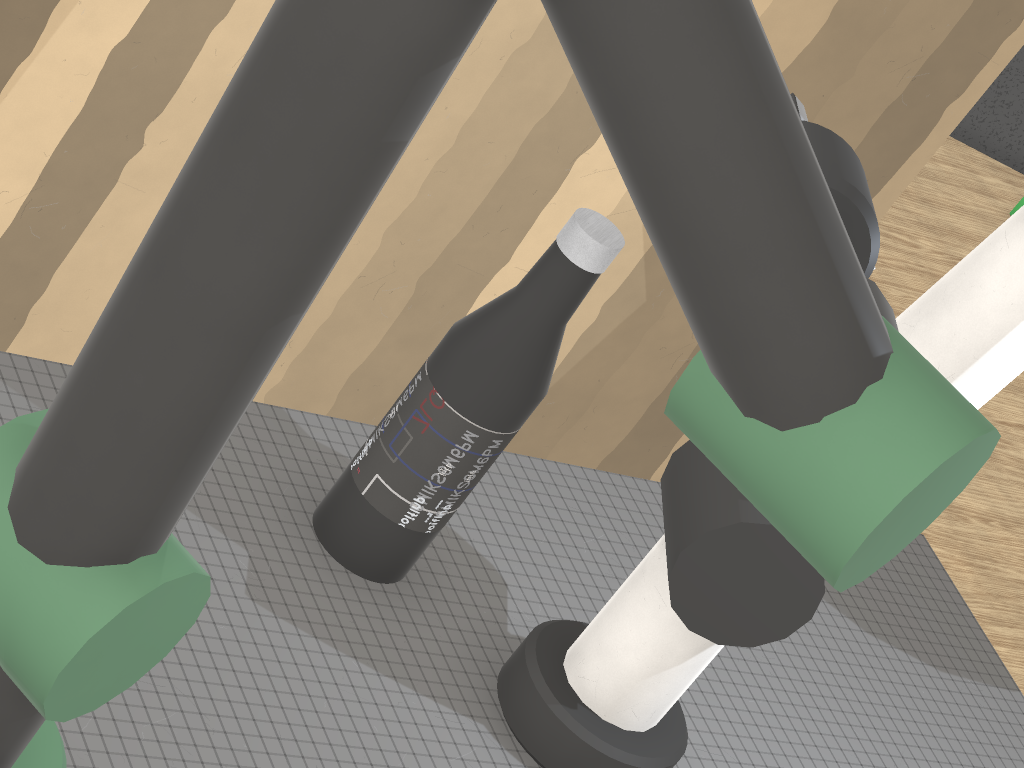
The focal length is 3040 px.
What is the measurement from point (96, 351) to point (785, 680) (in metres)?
0.72

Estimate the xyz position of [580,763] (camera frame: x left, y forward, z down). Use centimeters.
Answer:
(-3.5, 155.4, 19.4)

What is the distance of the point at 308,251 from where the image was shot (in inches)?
43.12

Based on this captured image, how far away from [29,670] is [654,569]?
42.7 centimetres

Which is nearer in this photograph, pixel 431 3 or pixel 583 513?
pixel 431 3

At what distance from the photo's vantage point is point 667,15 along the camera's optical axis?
3.341ft

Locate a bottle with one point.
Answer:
(460, 410)

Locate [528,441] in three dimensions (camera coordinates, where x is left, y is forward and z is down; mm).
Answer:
(-12, 2136, 40)

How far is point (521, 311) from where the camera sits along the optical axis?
1530 millimetres

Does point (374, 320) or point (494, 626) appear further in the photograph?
point (374, 320)

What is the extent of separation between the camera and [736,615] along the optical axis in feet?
4.96

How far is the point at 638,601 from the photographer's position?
1.54 metres

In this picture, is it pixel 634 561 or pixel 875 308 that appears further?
pixel 634 561

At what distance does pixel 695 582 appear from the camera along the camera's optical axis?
1500 millimetres

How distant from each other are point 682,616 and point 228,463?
0.26 metres

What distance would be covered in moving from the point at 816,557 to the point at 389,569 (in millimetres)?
501

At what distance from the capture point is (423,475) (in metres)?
1.56

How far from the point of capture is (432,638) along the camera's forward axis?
5.238 feet
